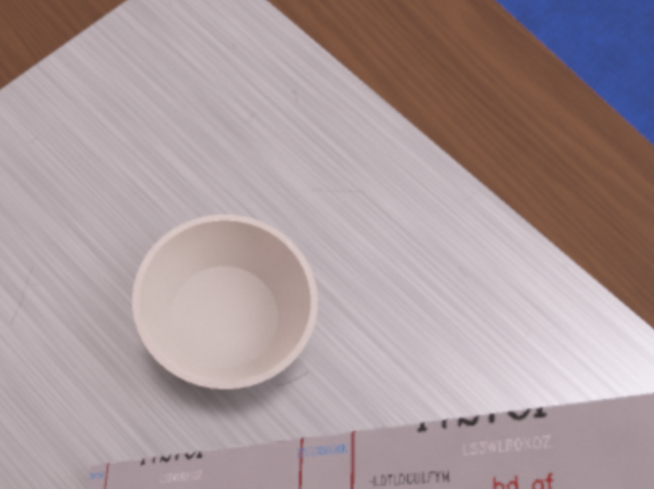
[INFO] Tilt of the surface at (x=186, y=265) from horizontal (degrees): 58
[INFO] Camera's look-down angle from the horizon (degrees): 65
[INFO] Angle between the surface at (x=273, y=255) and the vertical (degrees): 27
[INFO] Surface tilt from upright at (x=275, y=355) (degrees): 28
